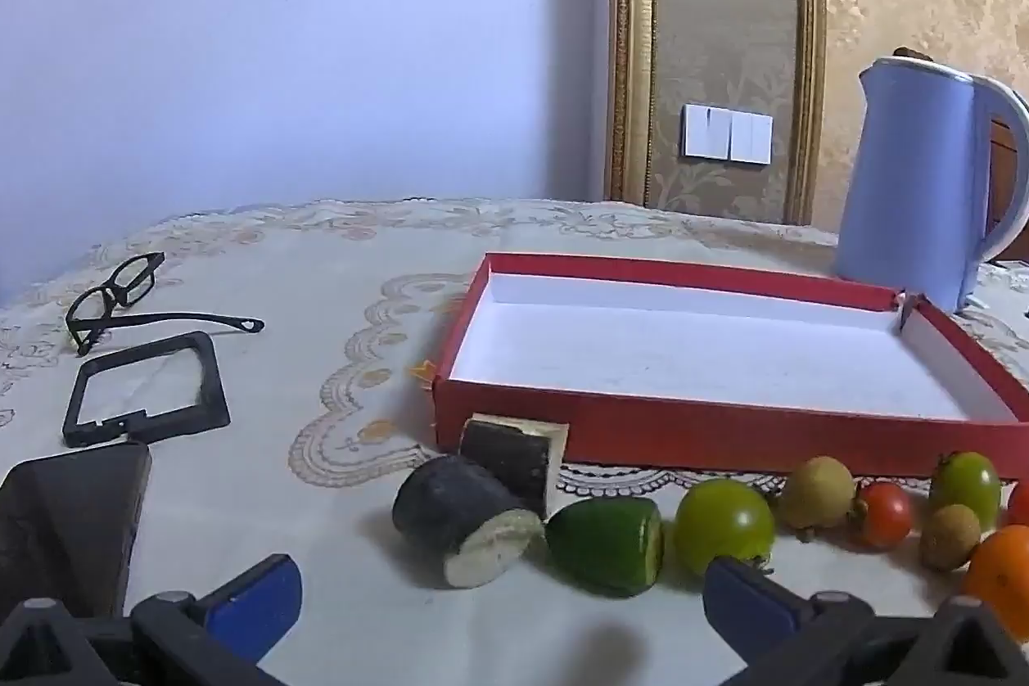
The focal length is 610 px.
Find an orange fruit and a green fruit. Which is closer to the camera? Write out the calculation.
Orange fruit: at (1009, 579), depth ≈ 14.7 cm
Green fruit: at (604, 542), depth ≈ 18.3 cm
Compare the depths: 14.7 < 18.3
Answer: orange fruit
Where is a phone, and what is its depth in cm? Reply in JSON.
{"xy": [59, 527], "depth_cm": 18.9}
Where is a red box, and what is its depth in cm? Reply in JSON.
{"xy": [664, 364], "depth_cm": 33.2}
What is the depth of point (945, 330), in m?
0.334
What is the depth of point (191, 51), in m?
0.799
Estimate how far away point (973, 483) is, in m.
0.191
